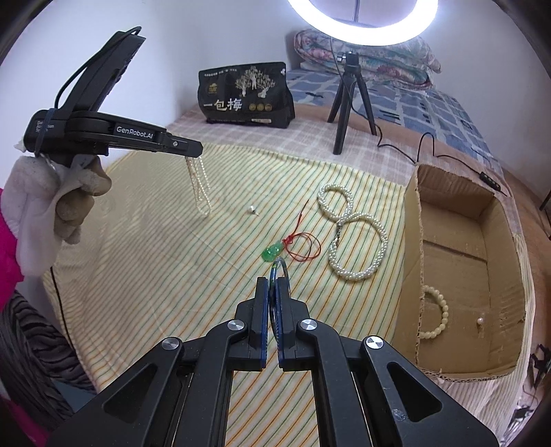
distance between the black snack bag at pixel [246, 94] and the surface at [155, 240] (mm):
362
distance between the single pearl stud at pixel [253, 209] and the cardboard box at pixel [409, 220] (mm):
206
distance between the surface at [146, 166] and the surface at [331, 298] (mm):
440
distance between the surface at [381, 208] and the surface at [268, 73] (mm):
348
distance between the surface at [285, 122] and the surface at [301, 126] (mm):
37
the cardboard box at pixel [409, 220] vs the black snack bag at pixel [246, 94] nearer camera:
cardboard box
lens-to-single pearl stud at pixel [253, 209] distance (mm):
287
